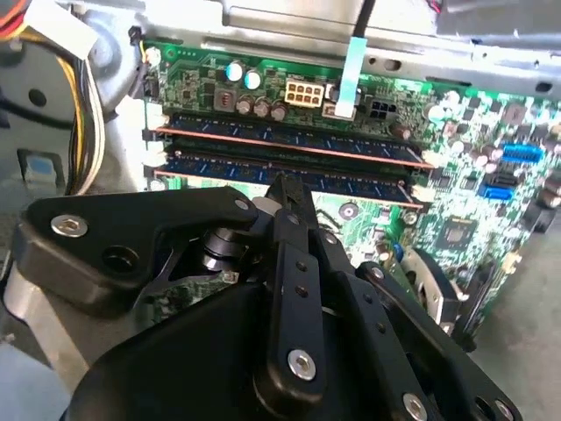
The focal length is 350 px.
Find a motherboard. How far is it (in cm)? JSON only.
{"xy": [240, 122], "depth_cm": 18.1}
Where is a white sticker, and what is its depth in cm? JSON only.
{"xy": [46, 17], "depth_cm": 14.4}
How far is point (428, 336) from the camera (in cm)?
9.4
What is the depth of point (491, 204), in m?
0.21
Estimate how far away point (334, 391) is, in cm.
6.8
